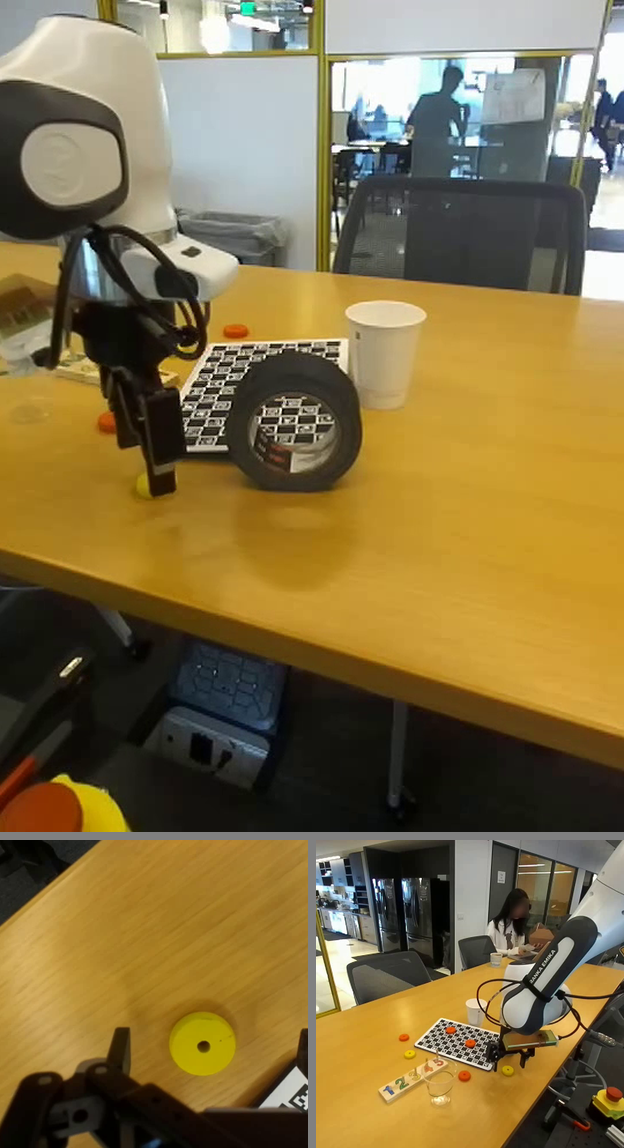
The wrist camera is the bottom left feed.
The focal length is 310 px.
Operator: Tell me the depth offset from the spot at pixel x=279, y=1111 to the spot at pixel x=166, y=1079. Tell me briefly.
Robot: By about 9.0 centimetres.
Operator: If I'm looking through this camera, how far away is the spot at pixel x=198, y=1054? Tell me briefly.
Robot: 17.3 centimetres.
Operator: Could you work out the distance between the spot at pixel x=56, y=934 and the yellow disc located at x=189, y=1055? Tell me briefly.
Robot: About 9.6 centimetres.
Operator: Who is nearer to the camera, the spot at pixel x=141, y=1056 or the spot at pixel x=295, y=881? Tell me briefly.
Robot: the spot at pixel x=295, y=881
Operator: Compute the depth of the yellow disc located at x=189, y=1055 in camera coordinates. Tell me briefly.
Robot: Maybe 17.4 centimetres.
